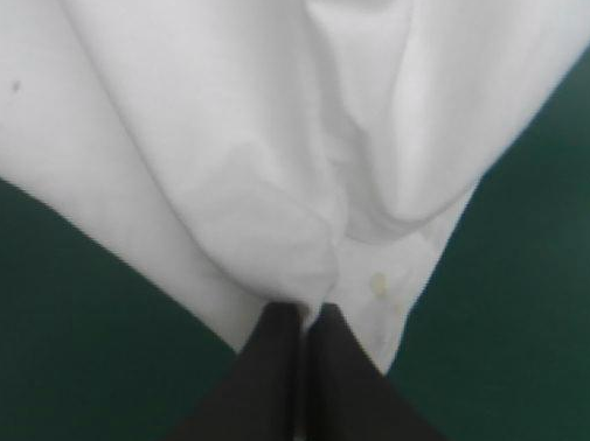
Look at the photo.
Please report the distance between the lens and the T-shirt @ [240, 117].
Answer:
about 0.130 meters
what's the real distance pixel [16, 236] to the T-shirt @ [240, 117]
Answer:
about 0.089 meters
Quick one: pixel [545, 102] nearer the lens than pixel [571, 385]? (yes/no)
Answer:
yes
